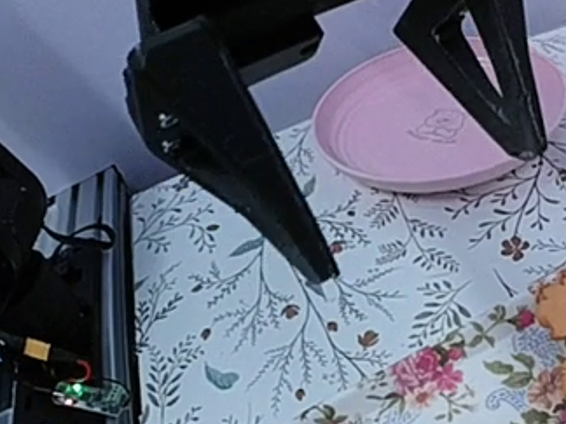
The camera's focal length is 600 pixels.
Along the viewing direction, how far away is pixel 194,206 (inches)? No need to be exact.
19 in
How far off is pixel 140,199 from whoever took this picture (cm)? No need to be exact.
52 cm
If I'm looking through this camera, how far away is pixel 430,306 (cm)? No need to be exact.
33 cm
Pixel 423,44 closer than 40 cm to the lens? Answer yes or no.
Yes
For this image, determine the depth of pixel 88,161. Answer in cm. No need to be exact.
59 cm
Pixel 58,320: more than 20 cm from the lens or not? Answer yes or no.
Yes
